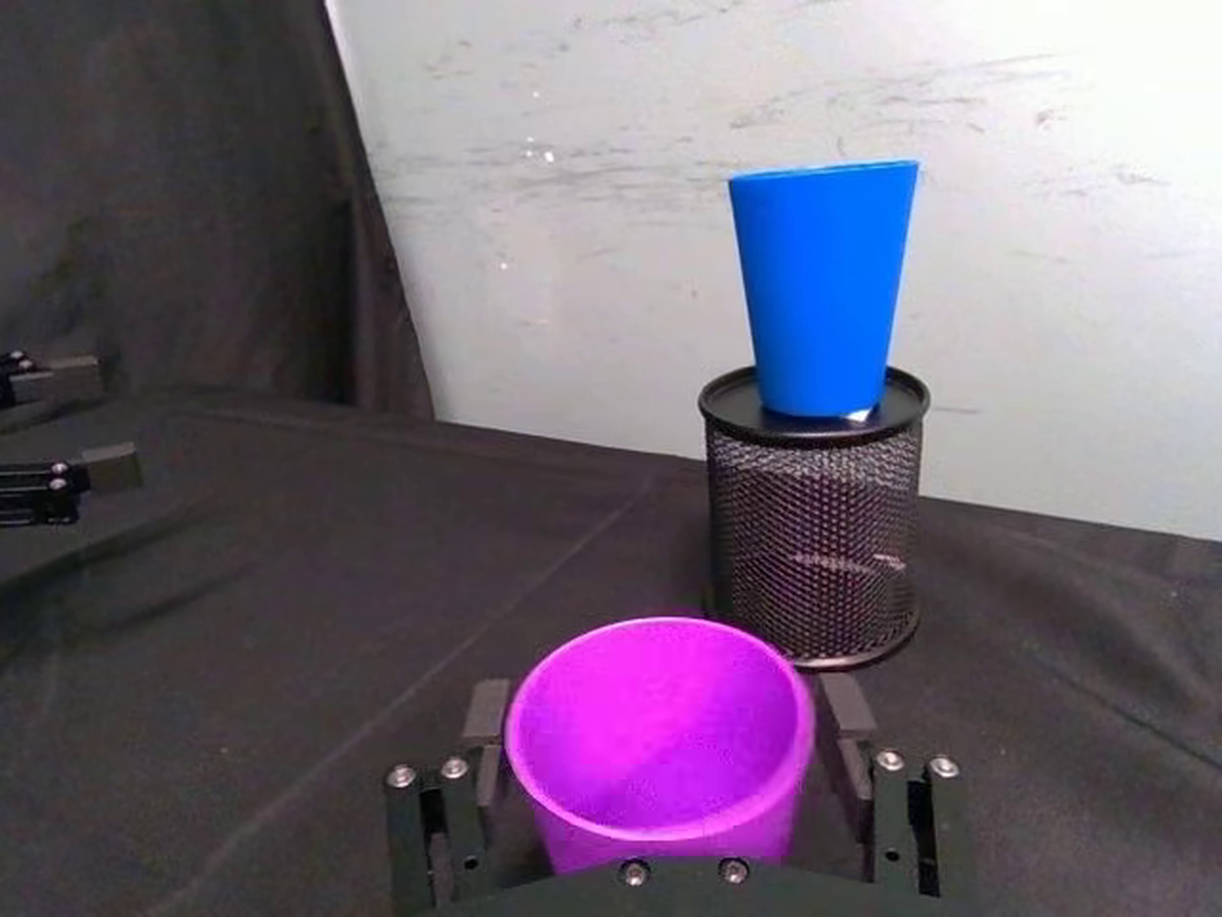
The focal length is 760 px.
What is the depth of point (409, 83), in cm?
84.1
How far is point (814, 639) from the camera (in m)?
0.280
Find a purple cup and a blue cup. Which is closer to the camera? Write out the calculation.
Purple cup: pixel (659, 734), depth: about 16.7 cm
Blue cup: pixel (821, 287), depth: about 24.2 cm
Depths: 16.7 < 24.2
Answer: purple cup
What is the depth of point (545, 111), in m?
0.756
